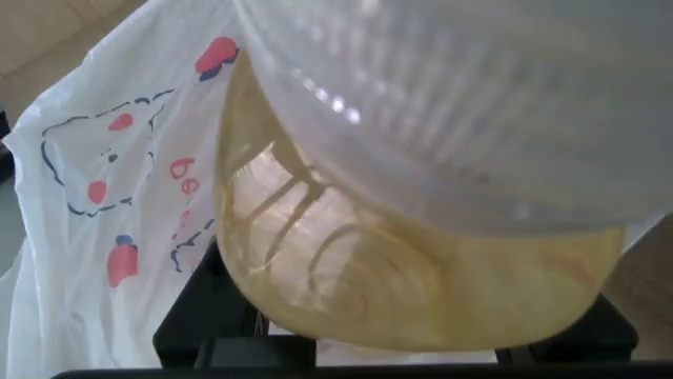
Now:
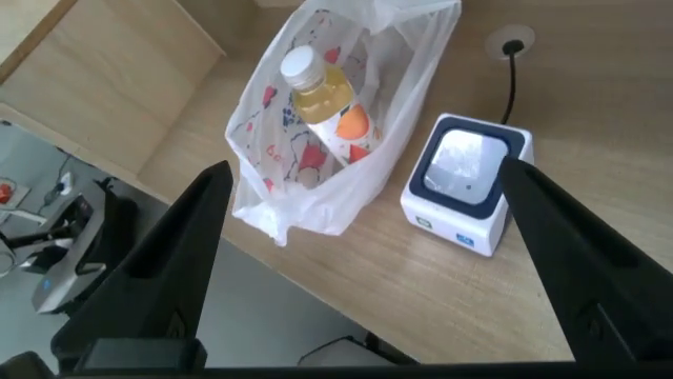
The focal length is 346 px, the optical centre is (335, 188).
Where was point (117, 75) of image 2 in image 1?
out of view
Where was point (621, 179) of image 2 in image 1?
out of view
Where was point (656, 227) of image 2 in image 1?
out of view
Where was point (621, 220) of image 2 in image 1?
out of view
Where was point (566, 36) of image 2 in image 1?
out of view
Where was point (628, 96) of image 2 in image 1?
out of view
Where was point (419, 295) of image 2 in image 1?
out of view
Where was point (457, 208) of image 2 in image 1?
out of view
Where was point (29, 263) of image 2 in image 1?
out of view
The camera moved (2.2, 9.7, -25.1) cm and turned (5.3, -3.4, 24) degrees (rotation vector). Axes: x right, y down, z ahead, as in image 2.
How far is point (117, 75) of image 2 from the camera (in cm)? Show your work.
Same point in image 1: out of view, so can't triangulate
Estimated depth ≈ 63.1 cm
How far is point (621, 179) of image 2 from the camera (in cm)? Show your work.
Same point in image 1: out of view, so can't triangulate
Estimated depth ≈ 32.2 cm
